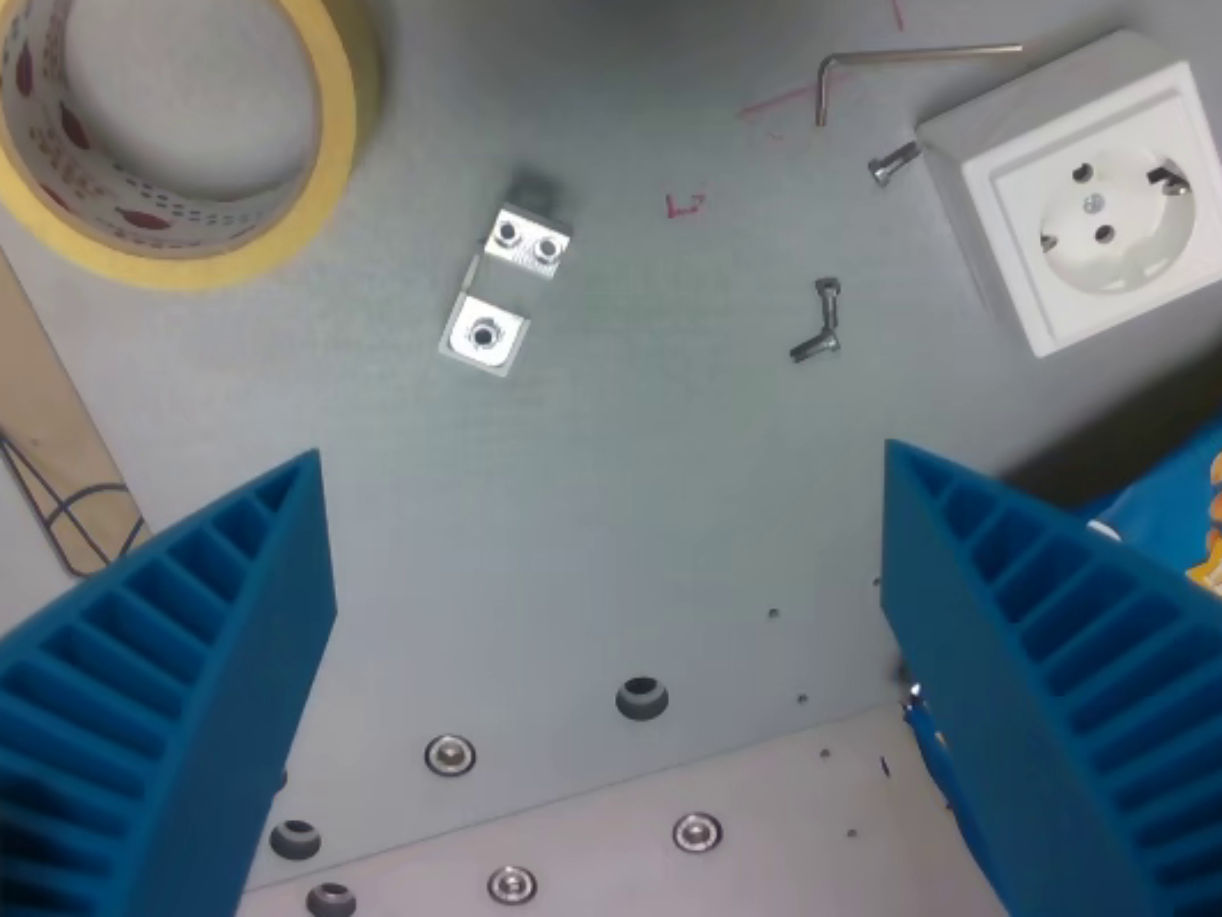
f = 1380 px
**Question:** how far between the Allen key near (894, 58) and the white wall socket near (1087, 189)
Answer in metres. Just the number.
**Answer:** 0.067

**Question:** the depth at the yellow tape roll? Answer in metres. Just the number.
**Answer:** 0.390

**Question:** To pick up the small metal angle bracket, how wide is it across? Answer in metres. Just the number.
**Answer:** 0.019

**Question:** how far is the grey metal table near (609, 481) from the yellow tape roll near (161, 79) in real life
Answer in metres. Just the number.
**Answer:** 0.179

